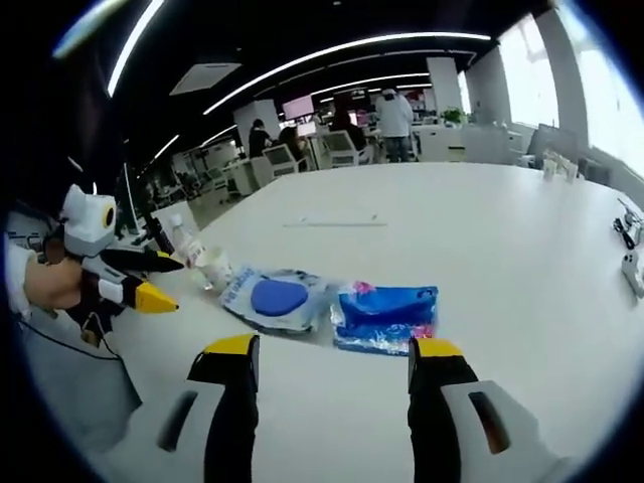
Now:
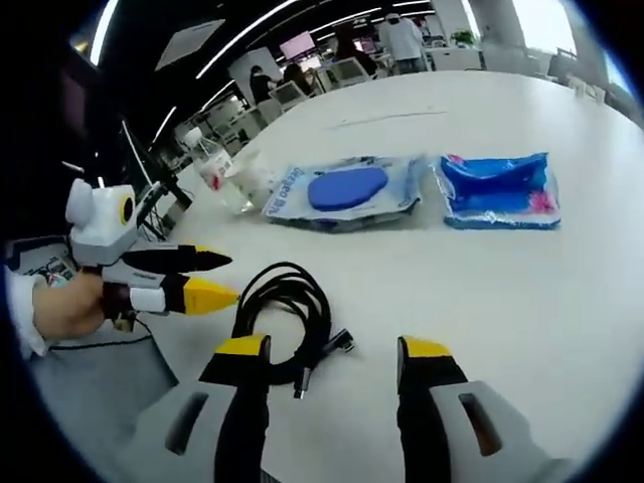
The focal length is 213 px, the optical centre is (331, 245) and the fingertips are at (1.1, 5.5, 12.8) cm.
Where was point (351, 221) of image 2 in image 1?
[271, 329]
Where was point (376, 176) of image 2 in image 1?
[300, 293]
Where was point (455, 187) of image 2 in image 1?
[346, 318]
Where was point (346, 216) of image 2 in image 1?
[268, 324]
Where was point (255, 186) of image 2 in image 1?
[215, 277]
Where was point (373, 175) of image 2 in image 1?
[298, 292]
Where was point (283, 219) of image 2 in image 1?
[231, 311]
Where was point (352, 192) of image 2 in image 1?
[279, 303]
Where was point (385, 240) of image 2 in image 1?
[290, 348]
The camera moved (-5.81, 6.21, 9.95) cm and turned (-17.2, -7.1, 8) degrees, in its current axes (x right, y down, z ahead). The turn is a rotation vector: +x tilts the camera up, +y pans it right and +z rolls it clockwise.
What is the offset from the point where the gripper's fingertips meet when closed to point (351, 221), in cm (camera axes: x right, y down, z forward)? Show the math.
Same point in image 1: (271, 329)
Lens distortion: too large to triangulate
Estimated depth ~ 21.3 cm
Right of the camera = (x - centre x) * depth / focal length = (351 - 331) * 21.3 / 213 = 2.0 cm
Down from the camera = (y - centre y) * depth / focal length = (221 - 245) * 21.3 / 213 = -2.4 cm
Offset = (right, down, depth) - fingertips = (2.0, -2.4, 21.3) - (1.1, 5.5, 12.8) = (0.9, -7.9, 8.5) cm
Between the fingers? no
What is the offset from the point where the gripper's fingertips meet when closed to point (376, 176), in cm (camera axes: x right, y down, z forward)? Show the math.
Same point in image 1: (300, 293)
Lens distortion: too large to triangulate
Estimated depth ~ 24.2 cm
Right of the camera ~ 5.4 cm
Down from the camera ~ -8.3 cm
Offset = (right, down, depth) - fingertips = (5.4, -8.3, 24.2) - (1.1, 5.5, 12.8) = (4.3, -13.8, 11.4) cm
Between the fingers? no
